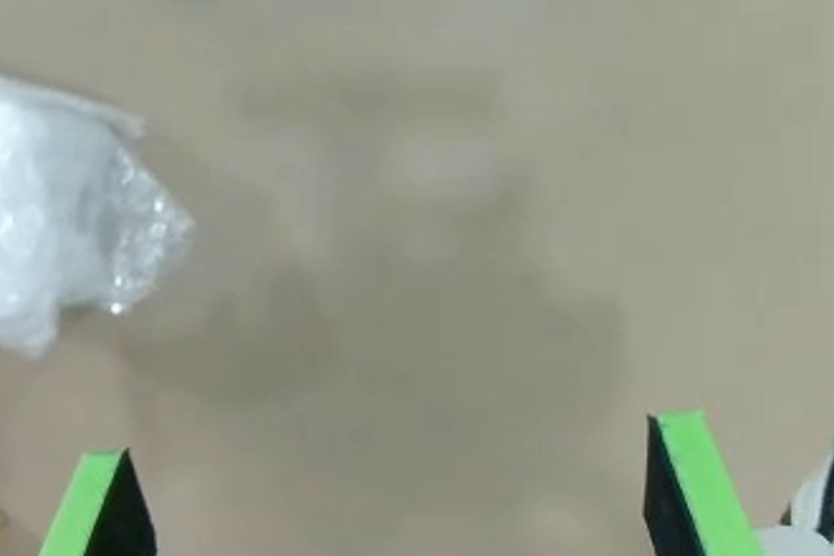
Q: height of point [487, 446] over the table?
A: It's 0.000 m up.
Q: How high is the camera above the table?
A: The camera is at 0.289 m.
